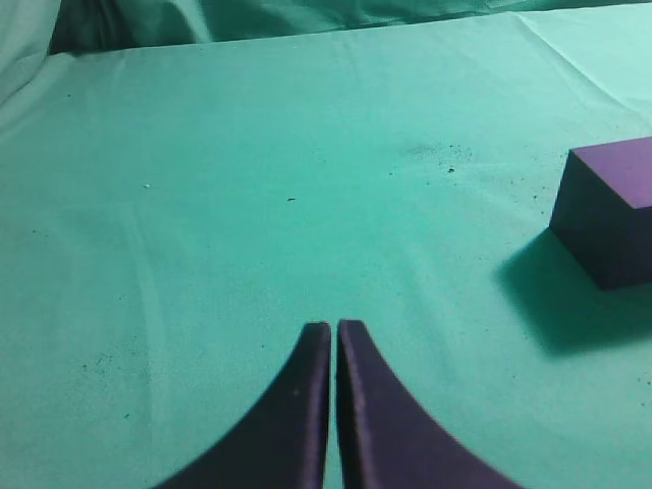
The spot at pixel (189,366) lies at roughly 27.8 centimeters from the camera.
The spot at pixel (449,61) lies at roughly 56.3 centimeters from the camera.
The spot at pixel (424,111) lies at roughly 48.2 centimeters from the camera.
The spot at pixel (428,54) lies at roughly 58.1 centimeters from the camera.
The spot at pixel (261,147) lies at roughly 45.5 centimeters from the camera.
